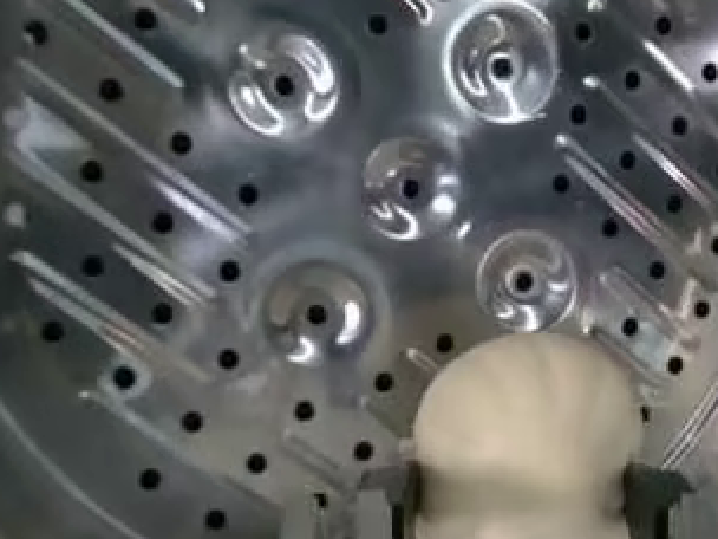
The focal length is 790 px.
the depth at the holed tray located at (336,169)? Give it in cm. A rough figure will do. Depth: 26 centimetres.
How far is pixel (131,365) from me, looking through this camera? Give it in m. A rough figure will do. Maybe 0.26 metres.
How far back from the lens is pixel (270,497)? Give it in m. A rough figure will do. Depth: 0.26 metres.
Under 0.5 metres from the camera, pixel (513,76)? yes
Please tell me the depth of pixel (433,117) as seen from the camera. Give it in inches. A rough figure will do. It's roughly 10 inches from the lens.
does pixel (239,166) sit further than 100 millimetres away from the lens yes
